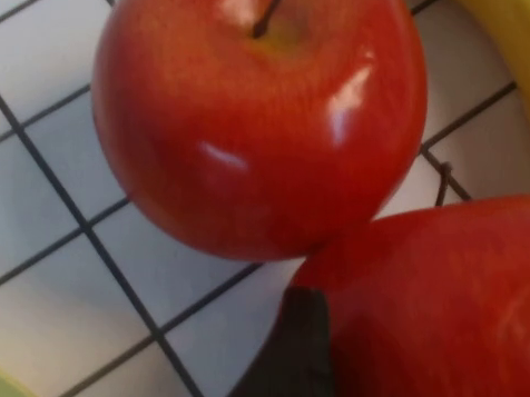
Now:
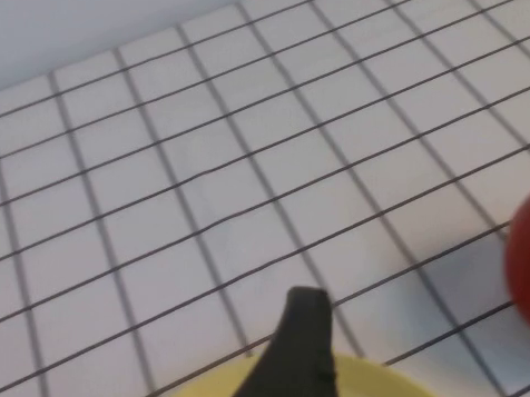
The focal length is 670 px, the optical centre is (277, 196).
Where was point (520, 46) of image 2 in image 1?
out of view
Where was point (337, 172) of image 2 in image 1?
out of view
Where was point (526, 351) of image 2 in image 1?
[184, 252]
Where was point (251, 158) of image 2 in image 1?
out of view
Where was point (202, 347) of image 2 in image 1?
out of view
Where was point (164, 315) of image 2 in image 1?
out of view
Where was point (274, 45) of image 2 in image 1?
out of view
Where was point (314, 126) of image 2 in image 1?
out of view
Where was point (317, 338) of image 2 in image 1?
on the gripper
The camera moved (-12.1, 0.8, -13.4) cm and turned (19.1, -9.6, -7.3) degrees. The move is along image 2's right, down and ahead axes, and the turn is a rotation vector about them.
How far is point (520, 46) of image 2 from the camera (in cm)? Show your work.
Match in image 1: out of view, so can't triangulate
Depth ≈ 46.2 cm
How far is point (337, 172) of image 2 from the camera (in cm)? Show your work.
Match in image 1: out of view, so can't triangulate
Depth ≈ 41.9 cm
